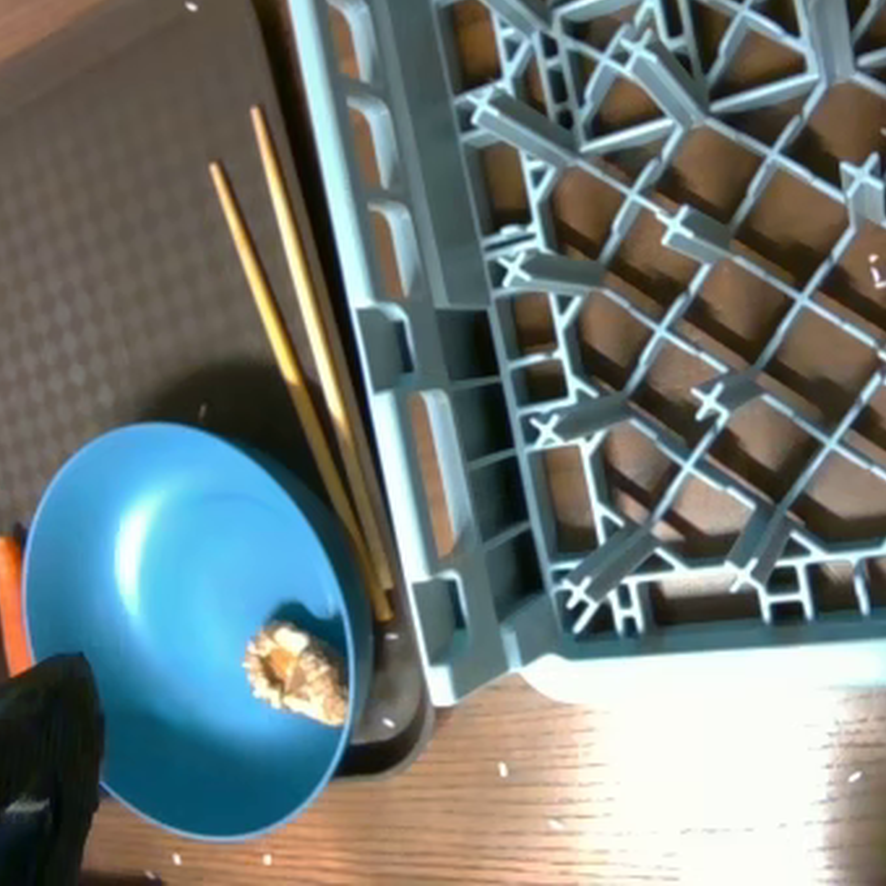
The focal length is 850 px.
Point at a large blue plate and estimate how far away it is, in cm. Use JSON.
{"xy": [186, 545], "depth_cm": 45.0}
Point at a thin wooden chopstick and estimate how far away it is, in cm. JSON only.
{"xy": [214, 168], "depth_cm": 41.8}
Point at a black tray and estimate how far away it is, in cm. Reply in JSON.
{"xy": [82, 321], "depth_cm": 46.7}
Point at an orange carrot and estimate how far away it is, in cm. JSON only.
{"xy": [1, 561], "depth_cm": 49.0}
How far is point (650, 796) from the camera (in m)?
0.371
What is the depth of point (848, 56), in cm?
27.5
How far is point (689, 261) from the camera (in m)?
0.336
